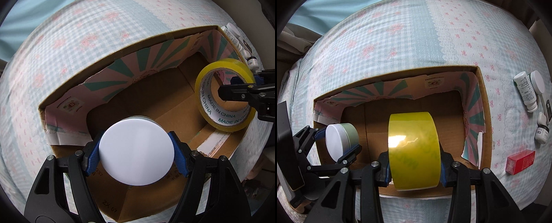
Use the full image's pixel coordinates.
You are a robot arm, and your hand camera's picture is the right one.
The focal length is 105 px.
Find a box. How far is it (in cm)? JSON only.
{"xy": [485, 110], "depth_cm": 10.4}
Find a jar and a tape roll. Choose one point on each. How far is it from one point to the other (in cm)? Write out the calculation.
Jar: pixel (340, 142), depth ≈ 13.4 cm
Tape roll: pixel (413, 145), depth ≈ 8.5 cm
Offset in the image plane ≈ 12.0 cm
Depth offset = 13.4 - 8.5 = 4.9 cm
Distance = √(offset in the image plane² + depth offset²) = √(12.0² + 4.9²) = 13.0 cm
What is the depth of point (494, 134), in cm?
18.7
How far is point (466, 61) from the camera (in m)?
0.196
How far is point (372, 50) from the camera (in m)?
0.235
